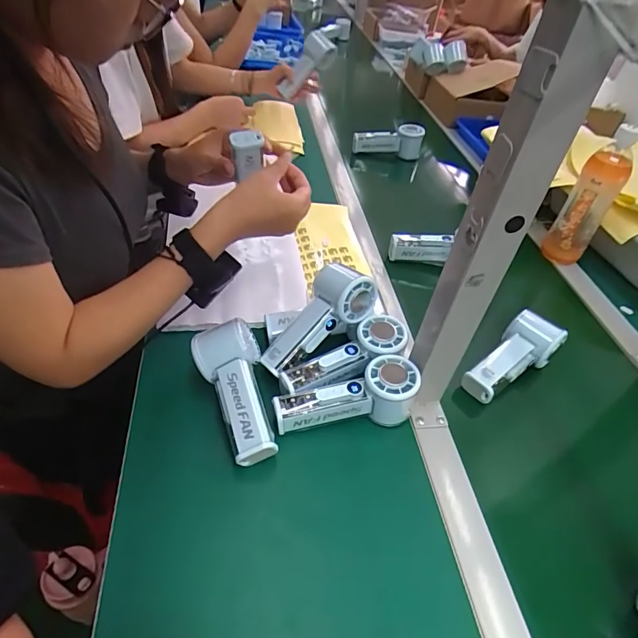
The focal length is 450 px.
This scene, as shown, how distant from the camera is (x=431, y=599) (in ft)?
1.23

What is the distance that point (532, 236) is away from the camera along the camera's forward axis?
31.52 inches

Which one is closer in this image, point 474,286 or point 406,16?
point 474,286

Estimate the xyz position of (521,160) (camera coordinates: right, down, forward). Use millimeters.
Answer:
(139, -109, 306)

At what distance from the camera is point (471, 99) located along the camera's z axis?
1.17 meters

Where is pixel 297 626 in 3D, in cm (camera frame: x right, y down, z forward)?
(-1.7, 24.4, 35.6)

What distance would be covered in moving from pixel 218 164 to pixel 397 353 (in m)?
0.33

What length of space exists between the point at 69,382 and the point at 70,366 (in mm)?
17

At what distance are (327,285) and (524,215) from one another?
0.775 ft

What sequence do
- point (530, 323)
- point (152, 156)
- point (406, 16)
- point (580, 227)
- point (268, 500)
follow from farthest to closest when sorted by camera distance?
point (406, 16), point (580, 227), point (152, 156), point (530, 323), point (268, 500)

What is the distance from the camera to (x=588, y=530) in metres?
0.65

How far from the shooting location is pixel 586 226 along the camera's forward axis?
0.72 m

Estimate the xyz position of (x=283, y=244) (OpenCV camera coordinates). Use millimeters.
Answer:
(-57, -119, 714)

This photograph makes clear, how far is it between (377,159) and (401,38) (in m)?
1.11

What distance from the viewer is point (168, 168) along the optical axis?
645 mm

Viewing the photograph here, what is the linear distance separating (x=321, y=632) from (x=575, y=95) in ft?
1.40

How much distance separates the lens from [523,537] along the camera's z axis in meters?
0.75

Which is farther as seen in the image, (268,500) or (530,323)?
(530,323)

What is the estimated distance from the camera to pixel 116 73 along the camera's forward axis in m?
0.79

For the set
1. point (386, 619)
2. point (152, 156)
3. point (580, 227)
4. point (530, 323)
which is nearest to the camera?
point (386, 619)

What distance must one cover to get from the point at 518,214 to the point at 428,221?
3.146 feet

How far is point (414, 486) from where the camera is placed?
0.44 m

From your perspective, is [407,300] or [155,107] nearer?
[407,300]
